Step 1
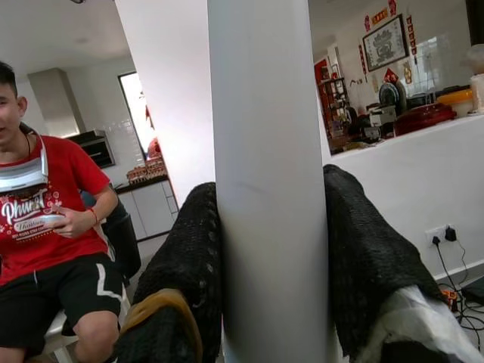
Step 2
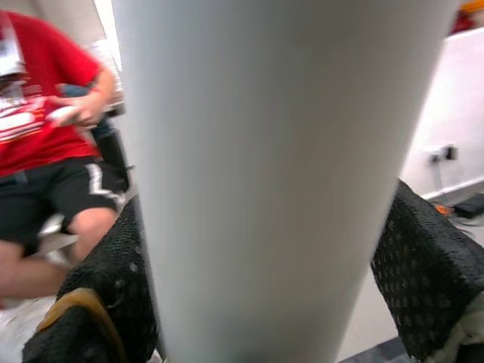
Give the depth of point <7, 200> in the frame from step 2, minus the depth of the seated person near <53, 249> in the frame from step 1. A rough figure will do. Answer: -17 centimeters.
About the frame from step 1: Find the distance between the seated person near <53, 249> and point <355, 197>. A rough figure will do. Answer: 121 centimeters.
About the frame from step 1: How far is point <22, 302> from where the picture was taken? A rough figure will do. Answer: 95 centimeters.
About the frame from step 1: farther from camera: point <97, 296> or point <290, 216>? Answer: Point <97, 296>.
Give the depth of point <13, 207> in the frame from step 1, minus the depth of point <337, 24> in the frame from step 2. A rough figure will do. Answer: 97 centimeters.
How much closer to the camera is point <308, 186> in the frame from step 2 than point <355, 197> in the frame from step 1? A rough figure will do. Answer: 3 centimeters.
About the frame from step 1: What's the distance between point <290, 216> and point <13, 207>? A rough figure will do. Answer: 121 centimeters.
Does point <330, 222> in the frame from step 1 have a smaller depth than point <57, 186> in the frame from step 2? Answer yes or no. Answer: Yes.
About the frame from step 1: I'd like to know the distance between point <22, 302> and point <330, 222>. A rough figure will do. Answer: 118 centimeters.
